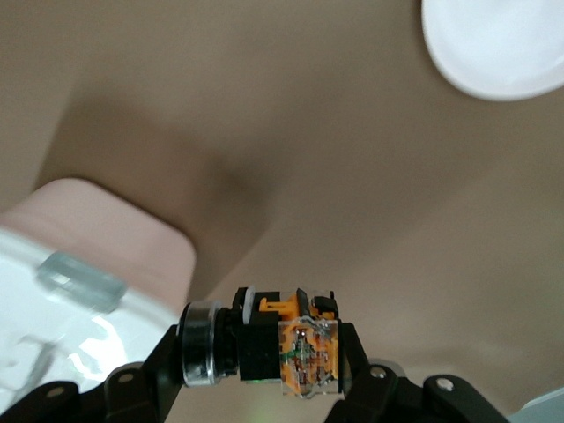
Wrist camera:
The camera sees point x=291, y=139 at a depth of 0.36 meters.
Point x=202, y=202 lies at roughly 0.41 meters from the camera.
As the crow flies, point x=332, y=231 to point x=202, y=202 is 0.16 meters.
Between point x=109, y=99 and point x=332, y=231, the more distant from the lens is point x=332, y=231.
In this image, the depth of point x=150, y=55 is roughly 0.32 meters.
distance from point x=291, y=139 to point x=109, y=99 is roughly 0.19 meters
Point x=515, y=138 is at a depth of 0.35 meters.
